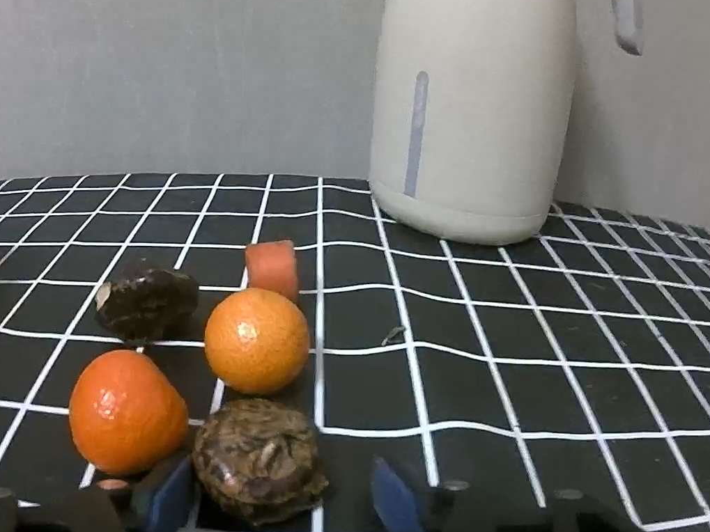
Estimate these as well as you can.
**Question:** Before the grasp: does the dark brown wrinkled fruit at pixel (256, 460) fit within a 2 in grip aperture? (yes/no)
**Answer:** Yes

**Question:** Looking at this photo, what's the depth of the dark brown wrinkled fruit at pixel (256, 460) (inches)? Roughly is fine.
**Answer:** Around 5 in

